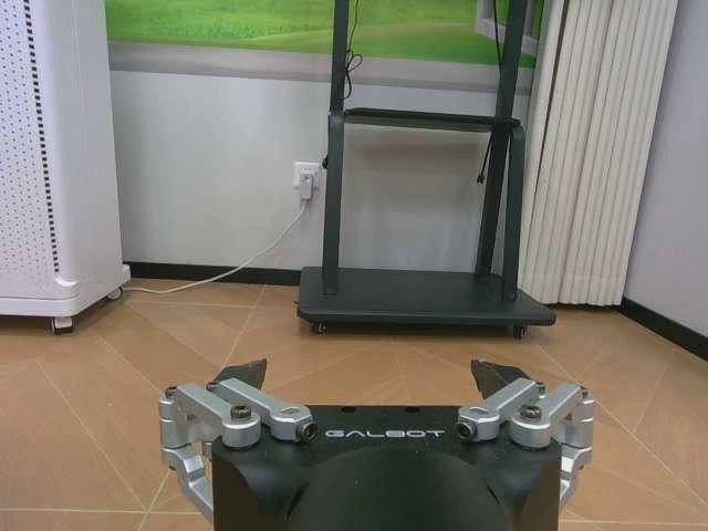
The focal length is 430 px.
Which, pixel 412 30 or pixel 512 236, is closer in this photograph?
pixel 512 236

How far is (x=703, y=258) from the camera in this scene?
3.833ft

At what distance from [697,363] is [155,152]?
1.71 meters

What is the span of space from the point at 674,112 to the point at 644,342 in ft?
2.26

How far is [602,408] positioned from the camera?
87.5 cm

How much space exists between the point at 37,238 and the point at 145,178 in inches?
21.13

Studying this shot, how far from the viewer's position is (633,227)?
138.3cm

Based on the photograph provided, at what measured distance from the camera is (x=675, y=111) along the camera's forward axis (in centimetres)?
127.3

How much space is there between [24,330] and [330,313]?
2.487ft

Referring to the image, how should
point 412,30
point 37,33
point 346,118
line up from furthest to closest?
point 412,30
point 346,118
point 37,33

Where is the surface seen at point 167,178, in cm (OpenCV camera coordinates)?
(-60.9, -30.0, 145.5)

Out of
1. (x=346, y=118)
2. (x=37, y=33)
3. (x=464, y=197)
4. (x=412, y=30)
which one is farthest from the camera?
(x=464, y=197)

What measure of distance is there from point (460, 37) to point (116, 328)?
1332 mm

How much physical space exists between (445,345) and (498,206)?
1.736 feet

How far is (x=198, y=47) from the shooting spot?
4.444 feet

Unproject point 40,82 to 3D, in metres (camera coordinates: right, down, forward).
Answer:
(-0.641, -0.386, 0.894)

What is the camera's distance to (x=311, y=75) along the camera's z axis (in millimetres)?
1387

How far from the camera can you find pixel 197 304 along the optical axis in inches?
51.84

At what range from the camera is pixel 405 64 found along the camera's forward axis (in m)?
1.39

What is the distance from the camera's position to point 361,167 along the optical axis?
1.46m

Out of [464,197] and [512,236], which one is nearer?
[512,236]

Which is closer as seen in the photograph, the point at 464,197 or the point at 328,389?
the point at 328,389

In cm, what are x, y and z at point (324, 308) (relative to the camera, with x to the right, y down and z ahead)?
(-6.0, 10.4, 110.9)
